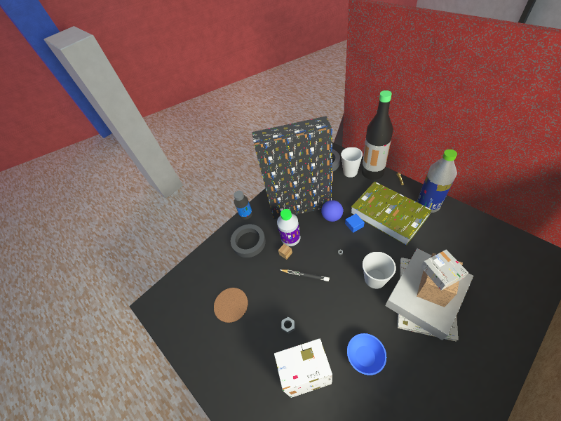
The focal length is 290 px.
Query: Find the real distance, not the image one, between the book @ [390, 212] and the bottle @ [242, 205].
Result: 45.2 cm
Query: Could you estimate how far the book @ [390, 212] is from the camera?
Result: 87.0 cm
Query: Would you say pixel [322, 167] or pixel [126, 293] is farther from the camera?
Result: pixel [126, 293]
